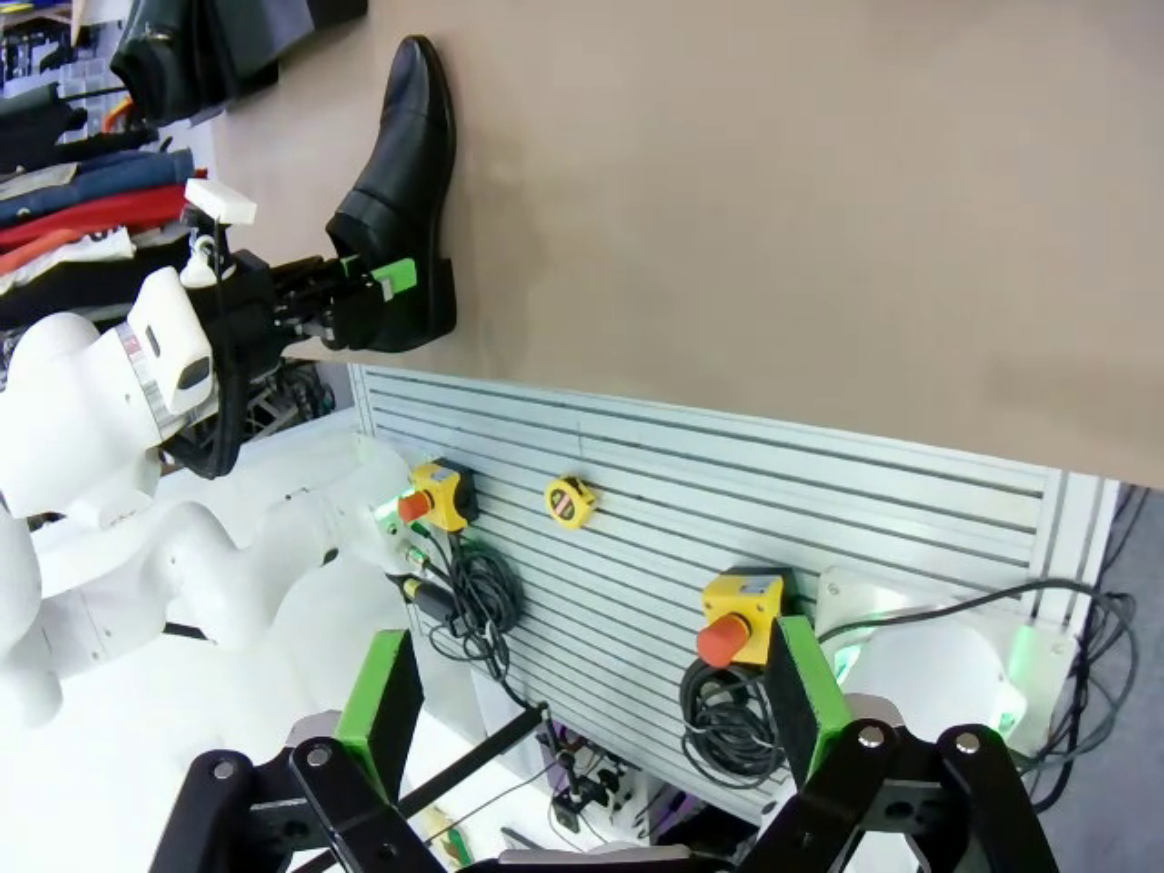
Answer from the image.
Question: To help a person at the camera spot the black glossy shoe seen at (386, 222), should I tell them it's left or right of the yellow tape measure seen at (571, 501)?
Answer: left

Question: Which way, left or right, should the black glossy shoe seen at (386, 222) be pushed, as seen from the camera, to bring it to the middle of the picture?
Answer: right

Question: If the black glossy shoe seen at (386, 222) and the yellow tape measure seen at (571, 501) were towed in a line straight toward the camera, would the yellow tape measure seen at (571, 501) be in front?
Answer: no

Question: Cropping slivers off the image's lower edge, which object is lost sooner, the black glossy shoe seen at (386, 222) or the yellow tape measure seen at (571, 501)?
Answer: the yellow tape measure

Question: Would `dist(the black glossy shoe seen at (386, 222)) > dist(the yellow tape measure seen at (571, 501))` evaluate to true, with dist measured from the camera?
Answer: no

